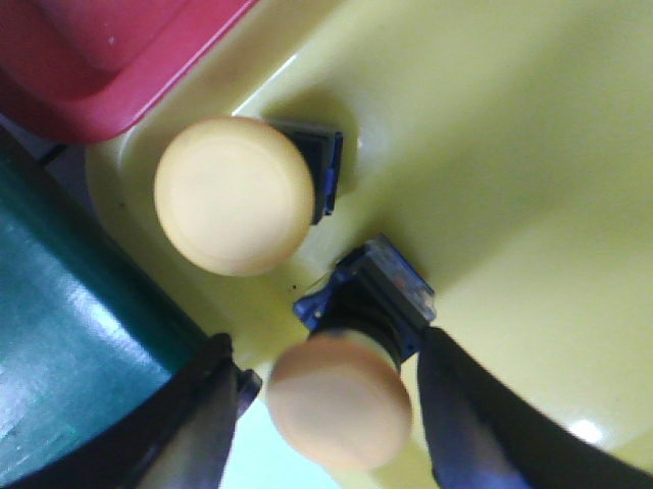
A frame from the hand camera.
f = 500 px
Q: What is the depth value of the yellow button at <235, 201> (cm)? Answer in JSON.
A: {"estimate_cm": 11.9}
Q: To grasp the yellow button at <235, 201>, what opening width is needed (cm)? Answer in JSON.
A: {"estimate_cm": 3.9}
